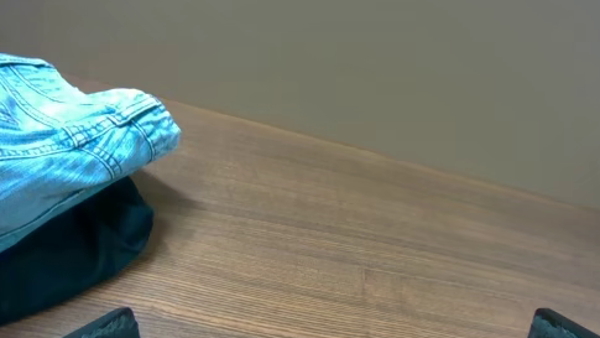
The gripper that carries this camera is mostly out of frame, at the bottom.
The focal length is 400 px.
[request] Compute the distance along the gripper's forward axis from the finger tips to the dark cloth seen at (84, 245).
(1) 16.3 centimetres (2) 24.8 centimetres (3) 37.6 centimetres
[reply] 1
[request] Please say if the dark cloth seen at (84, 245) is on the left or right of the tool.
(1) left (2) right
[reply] 1
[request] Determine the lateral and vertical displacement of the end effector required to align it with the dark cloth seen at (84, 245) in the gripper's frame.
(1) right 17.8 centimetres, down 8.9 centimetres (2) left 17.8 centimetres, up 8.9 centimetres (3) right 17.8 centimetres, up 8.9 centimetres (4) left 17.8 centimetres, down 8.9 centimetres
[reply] 4
